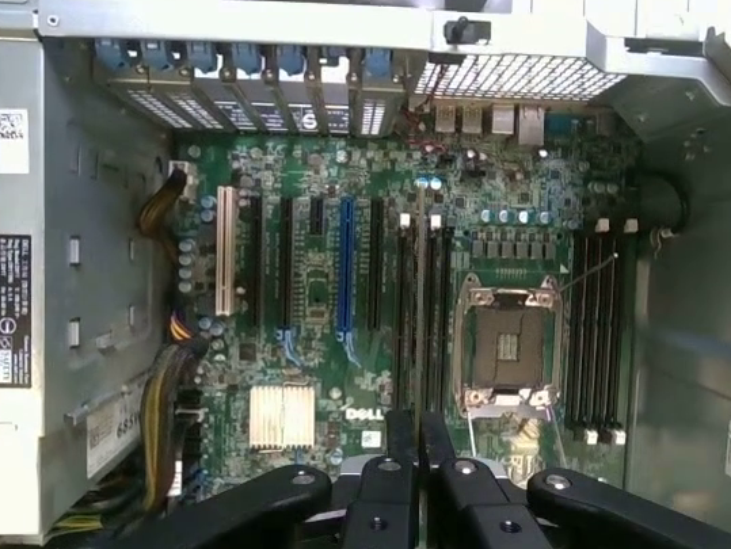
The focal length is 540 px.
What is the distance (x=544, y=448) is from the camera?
38.2cm

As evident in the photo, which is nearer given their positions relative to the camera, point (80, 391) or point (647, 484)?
point (80, 391)

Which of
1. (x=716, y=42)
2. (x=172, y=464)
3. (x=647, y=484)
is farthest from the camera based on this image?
(x=647, y=484)

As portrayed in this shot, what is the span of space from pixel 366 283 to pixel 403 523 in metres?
0.288

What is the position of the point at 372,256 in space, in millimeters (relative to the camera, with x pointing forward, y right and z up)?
(368, 5, 12)

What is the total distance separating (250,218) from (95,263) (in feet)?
0.387

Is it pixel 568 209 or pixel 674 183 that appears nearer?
pixel 674 183

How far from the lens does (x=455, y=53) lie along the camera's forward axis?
22.2cm

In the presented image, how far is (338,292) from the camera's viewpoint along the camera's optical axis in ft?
1.212

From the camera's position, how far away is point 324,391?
1.228 ft

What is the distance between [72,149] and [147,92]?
0.172 feet

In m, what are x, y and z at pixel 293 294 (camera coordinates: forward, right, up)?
(0.372, -0.050, -0.014)

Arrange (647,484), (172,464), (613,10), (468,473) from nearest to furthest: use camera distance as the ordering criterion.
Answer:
(468,473) < (172,464) < (647,484) < (613,10)

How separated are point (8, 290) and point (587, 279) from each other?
1.126 ft

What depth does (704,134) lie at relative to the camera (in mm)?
305

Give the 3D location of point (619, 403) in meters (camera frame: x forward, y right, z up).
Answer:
(0.382, 0.184, -0.093)

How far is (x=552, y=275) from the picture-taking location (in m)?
0.376

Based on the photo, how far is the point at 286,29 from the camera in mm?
216

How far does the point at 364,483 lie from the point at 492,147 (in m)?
0.309

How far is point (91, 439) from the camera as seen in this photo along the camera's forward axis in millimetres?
271

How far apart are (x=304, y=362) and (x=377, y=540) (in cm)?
29.6

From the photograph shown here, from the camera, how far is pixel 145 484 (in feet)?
1.081

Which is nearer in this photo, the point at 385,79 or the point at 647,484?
the point at 385,79
